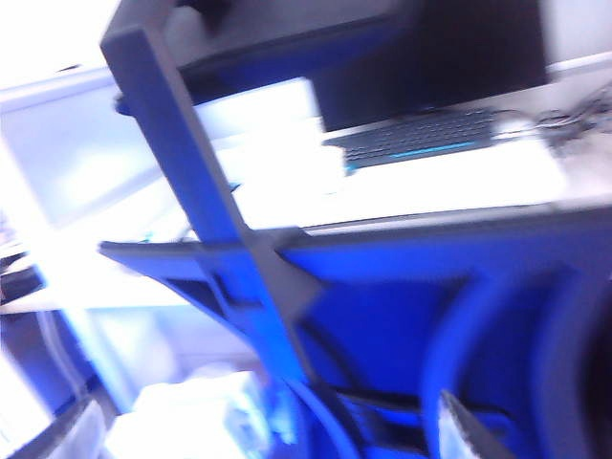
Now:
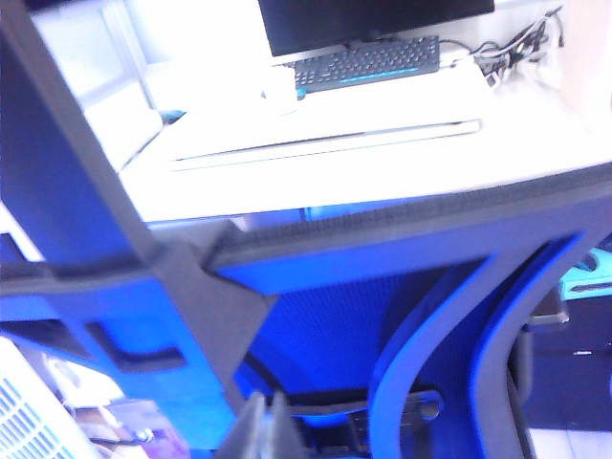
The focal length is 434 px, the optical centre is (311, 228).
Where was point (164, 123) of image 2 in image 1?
hidden
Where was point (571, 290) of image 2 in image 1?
out of view
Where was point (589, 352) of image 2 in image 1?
out of view
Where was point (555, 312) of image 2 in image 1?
out of view
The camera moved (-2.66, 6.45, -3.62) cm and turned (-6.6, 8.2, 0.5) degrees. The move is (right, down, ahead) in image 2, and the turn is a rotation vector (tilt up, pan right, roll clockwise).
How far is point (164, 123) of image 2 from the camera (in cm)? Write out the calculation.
Match in image 1: hidden, so can't triangulate
Depth by eye ≈ 135.5 cm
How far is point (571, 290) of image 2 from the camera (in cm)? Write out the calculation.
Match in image 1: out of view, so can't triangulate
Depth by eye ≈ 85.3 cm
